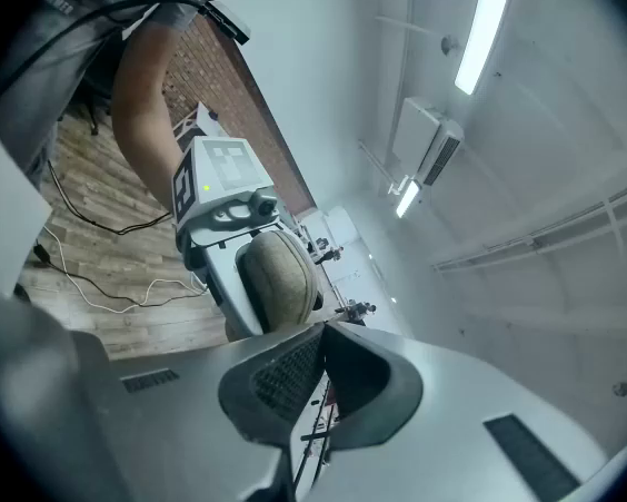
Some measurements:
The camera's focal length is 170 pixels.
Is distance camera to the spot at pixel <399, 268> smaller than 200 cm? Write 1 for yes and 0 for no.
0
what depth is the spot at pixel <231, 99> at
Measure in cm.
155.2 cm.
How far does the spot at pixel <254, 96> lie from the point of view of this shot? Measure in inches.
64.2 in.
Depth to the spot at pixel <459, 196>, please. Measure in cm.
199.9 cm.
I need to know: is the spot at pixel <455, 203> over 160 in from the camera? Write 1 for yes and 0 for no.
0
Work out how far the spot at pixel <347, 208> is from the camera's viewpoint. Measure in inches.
188.3 in.
